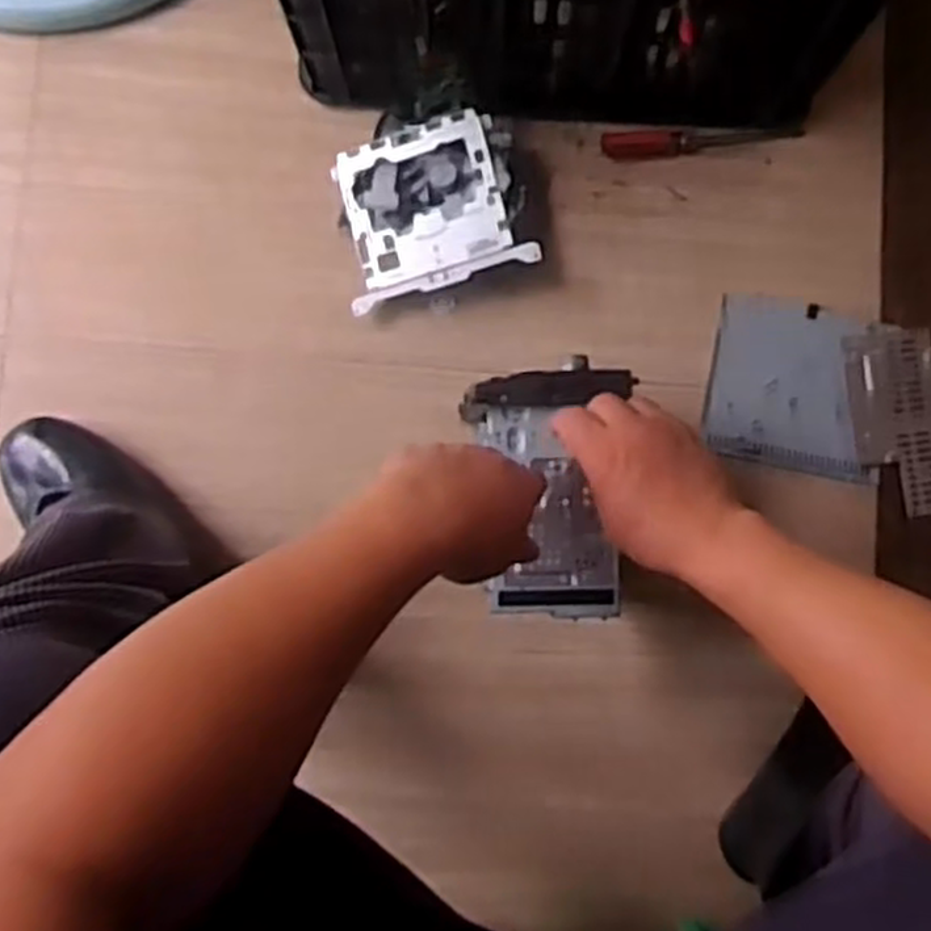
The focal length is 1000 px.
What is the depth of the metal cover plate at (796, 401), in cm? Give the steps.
Edges: (785, 299), (785, 470)
True span ≈ 16.1 cm
Span in the image = 470 − 299 = 171 px
Distance from the camera = focal length × true span / span in the image = 1000 × 16.1 / 171 = 94.2 cm
